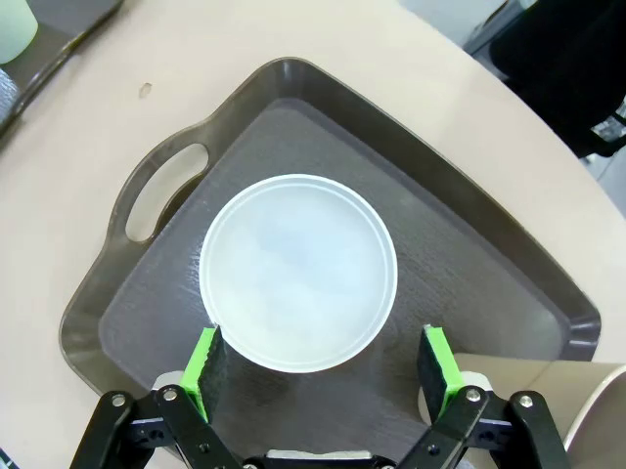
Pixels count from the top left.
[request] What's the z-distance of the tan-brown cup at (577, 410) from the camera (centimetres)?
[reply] I'd say 9.7 centimetres.
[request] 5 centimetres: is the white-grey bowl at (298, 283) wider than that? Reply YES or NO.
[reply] YES
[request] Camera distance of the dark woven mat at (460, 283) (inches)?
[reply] That's 10.3 inches.
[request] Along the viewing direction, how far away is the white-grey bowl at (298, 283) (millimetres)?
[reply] I'd estimate 229 millimetres.
